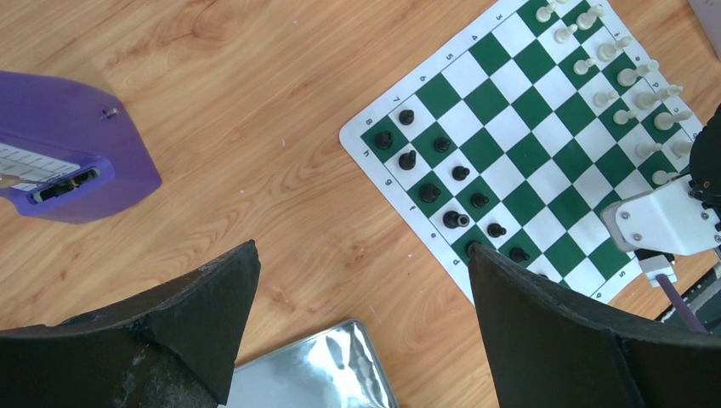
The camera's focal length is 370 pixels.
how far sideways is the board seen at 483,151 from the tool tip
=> 125 millimetres right
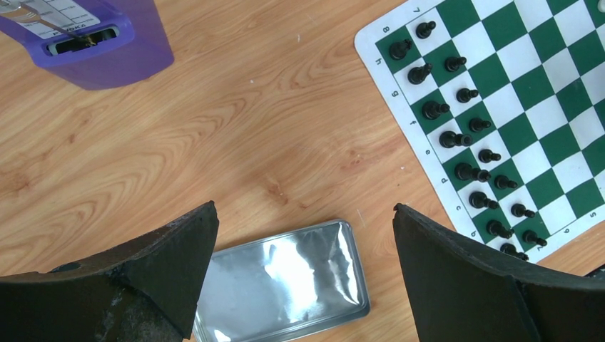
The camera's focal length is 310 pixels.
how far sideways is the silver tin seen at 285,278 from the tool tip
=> 23 millimetres left
